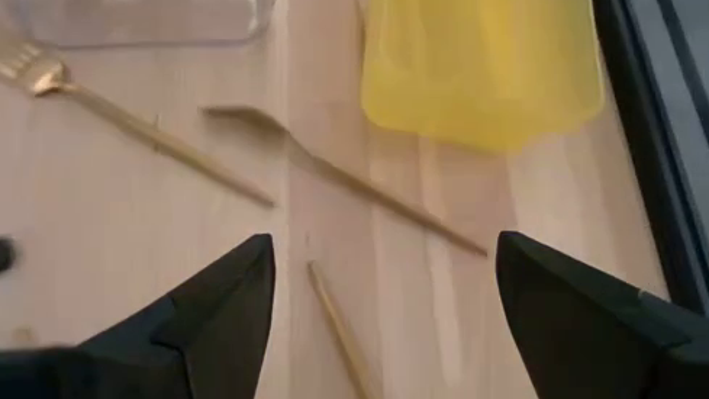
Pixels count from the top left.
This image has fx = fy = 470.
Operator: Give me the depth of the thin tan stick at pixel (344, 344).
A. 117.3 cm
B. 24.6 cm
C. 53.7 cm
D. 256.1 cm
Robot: B.
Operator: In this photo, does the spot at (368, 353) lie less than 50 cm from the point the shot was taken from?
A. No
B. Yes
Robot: B.
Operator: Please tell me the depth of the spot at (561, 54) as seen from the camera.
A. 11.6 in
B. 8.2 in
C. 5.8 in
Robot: A.
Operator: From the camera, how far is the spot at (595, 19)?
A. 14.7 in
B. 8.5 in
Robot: A.
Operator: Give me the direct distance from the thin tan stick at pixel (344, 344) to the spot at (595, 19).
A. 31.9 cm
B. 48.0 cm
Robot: A.
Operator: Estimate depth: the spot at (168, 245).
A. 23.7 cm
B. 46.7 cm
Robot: A.
